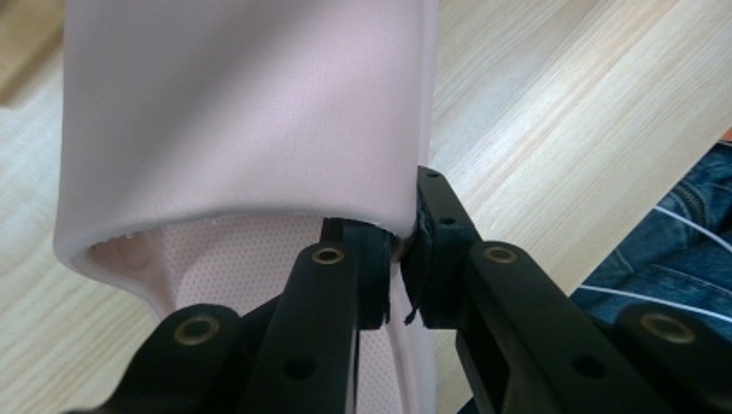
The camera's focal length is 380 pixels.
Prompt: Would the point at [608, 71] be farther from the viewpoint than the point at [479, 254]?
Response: yes

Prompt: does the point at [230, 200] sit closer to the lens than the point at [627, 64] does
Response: yes

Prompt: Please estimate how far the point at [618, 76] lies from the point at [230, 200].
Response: Straight line: 23.6 cm.

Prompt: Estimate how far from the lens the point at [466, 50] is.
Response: That's 20.7 cm.

